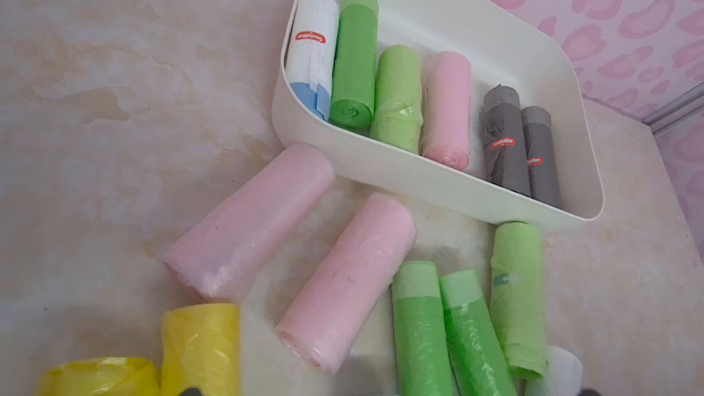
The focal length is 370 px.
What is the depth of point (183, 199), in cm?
28.0
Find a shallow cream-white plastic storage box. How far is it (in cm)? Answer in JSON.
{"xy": [435, 17], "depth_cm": 46.5}
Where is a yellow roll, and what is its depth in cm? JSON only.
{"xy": [202, 329], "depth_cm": 21.4}
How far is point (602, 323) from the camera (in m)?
0.44
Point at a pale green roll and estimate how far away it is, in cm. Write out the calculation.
Position in the image: (398, 86)
Edges: (375, 95), (421, 100)
Span in the image = √((421 - 375)² + (100 - 95)²) = 46 px
Real span ≈ 4.5 cm
Distance = focal length × real span / span in the image = 370 × 4.5 / 46 = 36.2 cm
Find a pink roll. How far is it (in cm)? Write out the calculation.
Position in the image: (320, 324)
Edges: (321, 261), (378, 297)
Span in the image = √((378 - 321)² + (297 - 261)²) = 67 px
Real span ≈ 4.8 cm
Distance = focal length × real span / span in the image = 370 × 4.8 / 67 = 26.5 cm
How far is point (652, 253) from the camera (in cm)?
55.6
